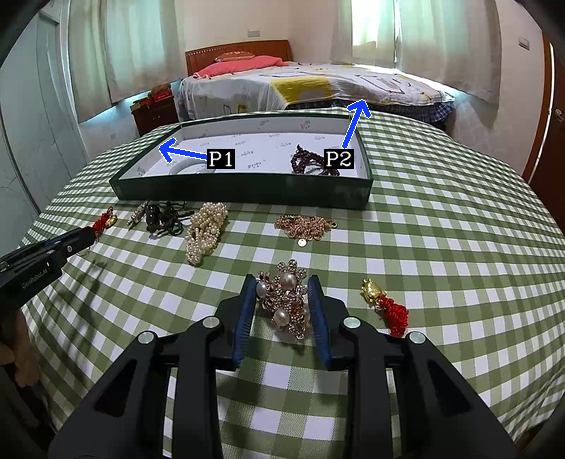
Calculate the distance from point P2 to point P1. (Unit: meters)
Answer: My estimate is 0.740 m.
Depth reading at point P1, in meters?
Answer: Somewhere near 0.331 m.
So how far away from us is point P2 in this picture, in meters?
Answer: 0.708 m.
